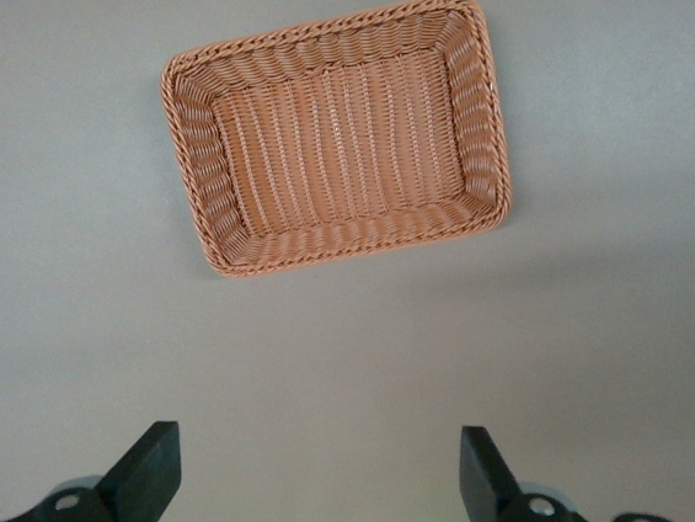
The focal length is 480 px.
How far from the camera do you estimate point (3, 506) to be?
0.677 m

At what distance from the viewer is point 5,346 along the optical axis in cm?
63.2

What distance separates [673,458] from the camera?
24.86 inches

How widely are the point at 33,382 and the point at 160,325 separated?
19.9cm

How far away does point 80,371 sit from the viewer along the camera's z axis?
635mm

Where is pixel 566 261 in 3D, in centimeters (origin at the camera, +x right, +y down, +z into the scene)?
(27.2, 0.1, 58.8)

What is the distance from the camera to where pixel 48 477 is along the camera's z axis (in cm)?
66.7

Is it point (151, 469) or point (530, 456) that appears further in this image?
point (530, 456)

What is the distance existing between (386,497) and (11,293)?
1.875 feet

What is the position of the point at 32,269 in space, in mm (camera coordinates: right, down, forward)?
(-404, 10, 611)

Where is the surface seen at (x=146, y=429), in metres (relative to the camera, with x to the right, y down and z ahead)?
(-0.275, 0.231, 0.648)

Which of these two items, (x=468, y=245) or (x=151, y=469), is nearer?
(x=151, y=469)

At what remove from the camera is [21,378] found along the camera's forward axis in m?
0.639

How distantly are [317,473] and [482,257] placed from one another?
1.211 ft

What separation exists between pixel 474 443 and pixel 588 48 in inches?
21.93

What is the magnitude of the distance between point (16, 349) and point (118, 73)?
0.385 metres

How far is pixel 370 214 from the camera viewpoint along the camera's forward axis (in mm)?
577

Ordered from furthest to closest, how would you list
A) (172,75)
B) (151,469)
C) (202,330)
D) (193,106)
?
1. (202,330)
2. (193,106)
3. (172,75)
4. (151,469)

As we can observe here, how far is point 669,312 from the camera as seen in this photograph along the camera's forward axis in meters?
0.595

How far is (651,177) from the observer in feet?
1.859

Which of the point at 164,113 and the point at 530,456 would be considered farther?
the point at 530,456

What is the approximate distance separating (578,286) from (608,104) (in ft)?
0.718

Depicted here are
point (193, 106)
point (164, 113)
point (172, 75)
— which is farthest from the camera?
point (164, 113)
